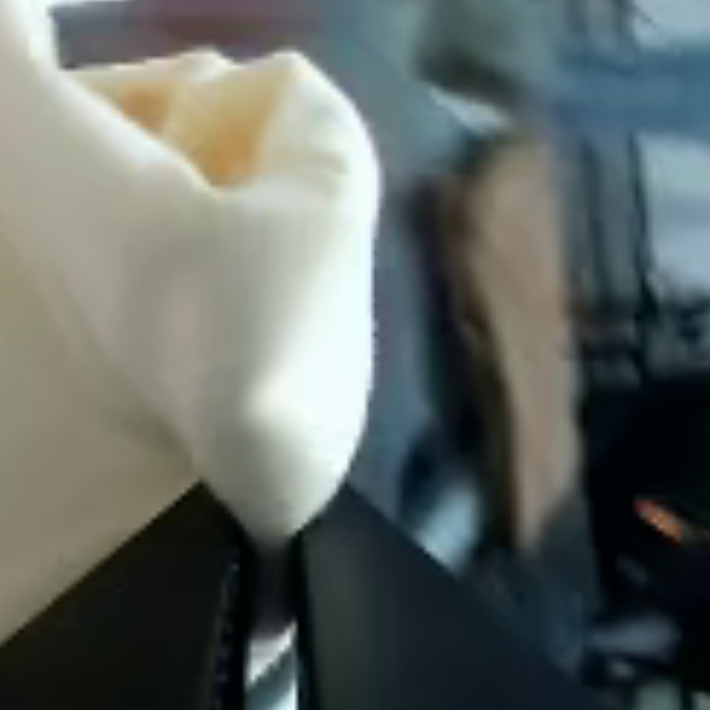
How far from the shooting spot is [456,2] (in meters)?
1.035

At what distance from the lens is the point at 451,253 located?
1009mm

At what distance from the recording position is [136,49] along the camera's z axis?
63.9 centimetres

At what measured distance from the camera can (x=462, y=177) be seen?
3.337 feet

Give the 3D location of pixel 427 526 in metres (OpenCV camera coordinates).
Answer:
(0.050, 0.120, 0.987)

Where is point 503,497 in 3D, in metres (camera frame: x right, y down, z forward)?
(0.114, 0.110, 1.095)

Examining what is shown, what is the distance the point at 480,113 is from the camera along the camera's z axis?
42.67 inches

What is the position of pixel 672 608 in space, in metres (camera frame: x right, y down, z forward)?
(0.402, 0.321, 1.823)

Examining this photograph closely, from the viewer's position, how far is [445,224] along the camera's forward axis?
1.004 metres

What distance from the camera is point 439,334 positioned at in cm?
100.8

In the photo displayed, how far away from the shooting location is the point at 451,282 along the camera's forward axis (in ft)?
3.340

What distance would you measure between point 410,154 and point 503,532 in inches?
12.60

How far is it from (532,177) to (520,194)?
35 millimetres

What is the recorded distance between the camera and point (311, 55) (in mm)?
814
